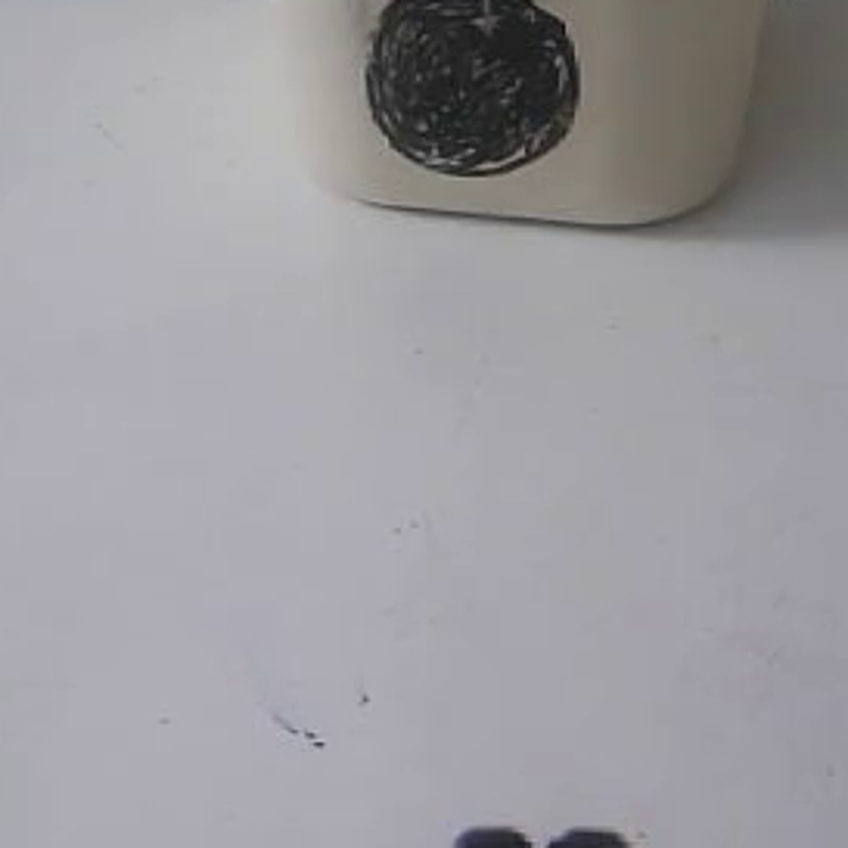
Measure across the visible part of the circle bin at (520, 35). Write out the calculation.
Physical size ≈ 14.8 cm
Edges: (281, 40), (756, 40)
Apparent size = 756 − 281 = 475 px
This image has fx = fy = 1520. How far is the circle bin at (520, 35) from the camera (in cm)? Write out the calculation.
Distance = focal length × physical size / apparent size = 1520 × 14.8 / 475 = 47.4 cm
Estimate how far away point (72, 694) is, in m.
0.336
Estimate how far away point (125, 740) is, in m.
0.325
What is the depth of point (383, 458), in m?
0.408
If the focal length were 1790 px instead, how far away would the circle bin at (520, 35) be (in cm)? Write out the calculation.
Distance = focal length × physical size / apparent size = 1790 × 14.8 / 475 = 55.8 cm
